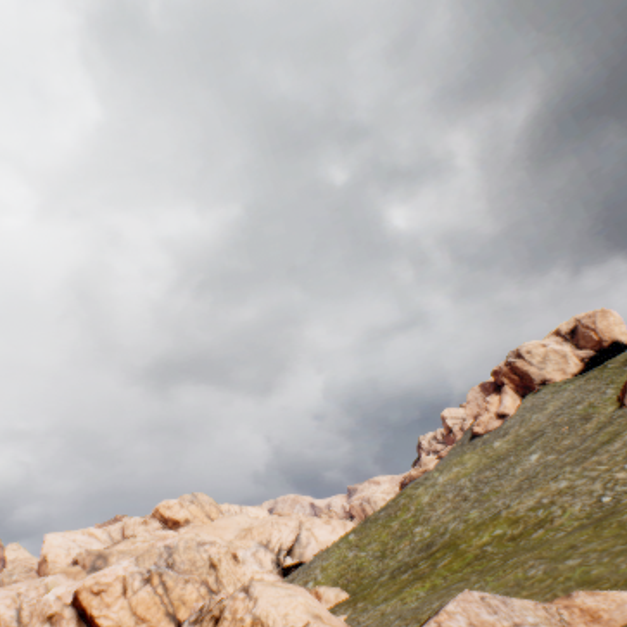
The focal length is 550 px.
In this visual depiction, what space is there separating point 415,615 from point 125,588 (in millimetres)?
53107

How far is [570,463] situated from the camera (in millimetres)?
62457

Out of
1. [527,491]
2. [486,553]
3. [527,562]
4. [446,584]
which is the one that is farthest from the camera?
[527,491]

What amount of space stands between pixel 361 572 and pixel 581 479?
29.9m

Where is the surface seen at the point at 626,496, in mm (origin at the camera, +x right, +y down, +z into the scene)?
(23494, 14198, 42712)

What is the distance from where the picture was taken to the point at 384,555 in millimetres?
71675

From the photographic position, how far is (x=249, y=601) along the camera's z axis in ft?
116

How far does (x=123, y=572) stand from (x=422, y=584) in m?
46.1

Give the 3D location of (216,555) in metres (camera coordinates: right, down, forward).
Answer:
(-14.23, 35.41, 76.83)

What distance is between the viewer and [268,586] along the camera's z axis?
3686 cm

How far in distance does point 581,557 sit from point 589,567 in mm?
2218

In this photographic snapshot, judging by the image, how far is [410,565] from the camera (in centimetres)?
5583

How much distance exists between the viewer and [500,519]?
52885 mm

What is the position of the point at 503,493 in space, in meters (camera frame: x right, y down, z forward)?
(23.20, 22.70, 68.68)

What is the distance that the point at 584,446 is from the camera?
223 ft

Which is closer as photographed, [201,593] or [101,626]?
[101,626]

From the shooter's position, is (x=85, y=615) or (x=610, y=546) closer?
(x=610, y=546)

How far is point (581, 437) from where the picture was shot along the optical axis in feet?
240

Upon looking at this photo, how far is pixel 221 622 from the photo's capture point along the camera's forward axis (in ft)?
114

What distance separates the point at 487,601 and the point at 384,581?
1611 inches

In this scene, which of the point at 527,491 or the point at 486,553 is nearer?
the point at 486,553

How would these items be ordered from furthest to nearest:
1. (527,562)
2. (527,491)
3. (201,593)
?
(201,593)
(527,491)
(527,562)

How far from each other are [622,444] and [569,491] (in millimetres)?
10312
